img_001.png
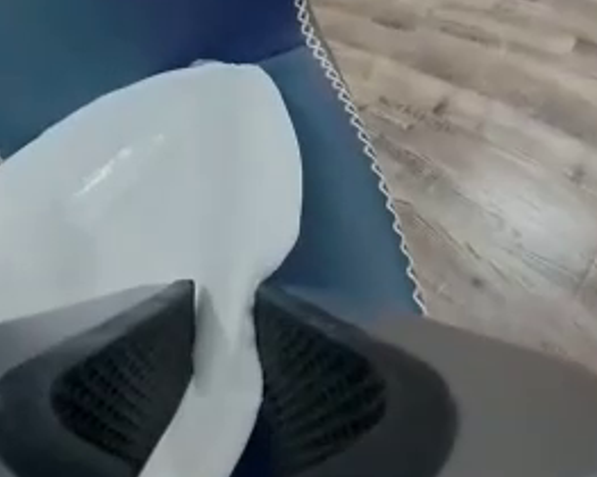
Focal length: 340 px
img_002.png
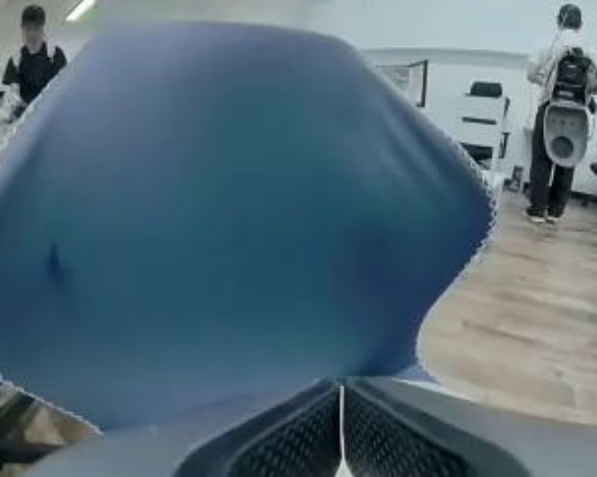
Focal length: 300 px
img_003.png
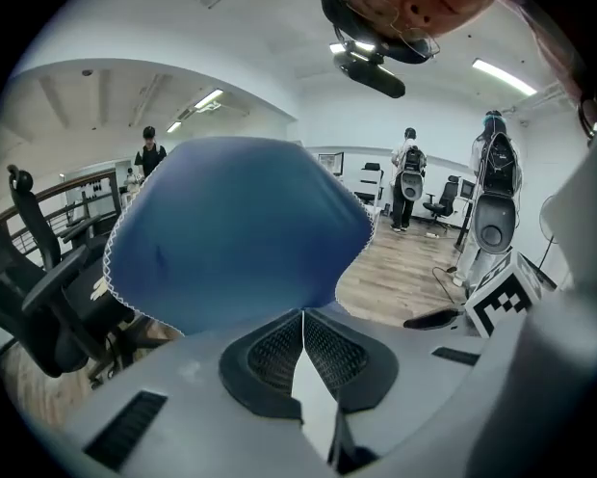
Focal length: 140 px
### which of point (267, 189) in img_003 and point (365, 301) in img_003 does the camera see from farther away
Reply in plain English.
Looks like point (365, 301) in img_003.

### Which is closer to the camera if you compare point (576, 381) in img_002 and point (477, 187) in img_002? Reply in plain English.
Point (477, 187) in img_002 is closer to the camera.

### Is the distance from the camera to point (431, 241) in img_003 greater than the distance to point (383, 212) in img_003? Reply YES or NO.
NO

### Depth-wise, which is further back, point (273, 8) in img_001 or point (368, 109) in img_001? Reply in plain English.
Point (368, 109) in img_001, by depth.

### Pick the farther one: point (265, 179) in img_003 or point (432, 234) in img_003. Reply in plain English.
I'd go with point (432, 234) in img_003.

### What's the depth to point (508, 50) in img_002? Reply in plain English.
About 2.220 metres from the camera.

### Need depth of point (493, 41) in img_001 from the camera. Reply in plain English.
I'd say 0.677 metres.

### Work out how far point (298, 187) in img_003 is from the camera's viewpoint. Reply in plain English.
Approximately 0.251 metres.

